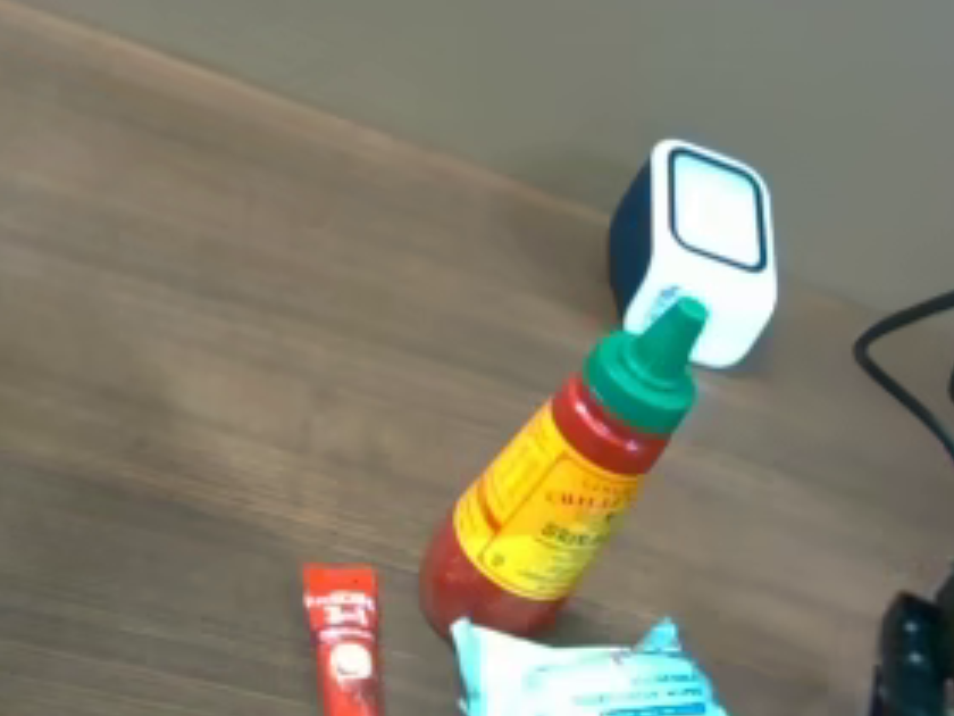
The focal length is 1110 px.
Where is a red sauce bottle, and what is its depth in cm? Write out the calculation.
Position in the image: (536, 513)
Opposite edges: (523, 434), (625, 507)
Size in pixels = √((625 − 523)² + (507 − 434)²) = 125 px
Physical size ≈ 4.8 cm
Depth = focal length × physical size / size in pixels = 1110 × 4.8 / 125 = 42.6 cm
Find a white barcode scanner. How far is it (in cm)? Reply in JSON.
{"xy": [689, 230], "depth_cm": 68.4}
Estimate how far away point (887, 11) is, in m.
0.703
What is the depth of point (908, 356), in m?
0.816
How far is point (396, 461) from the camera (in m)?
0.549
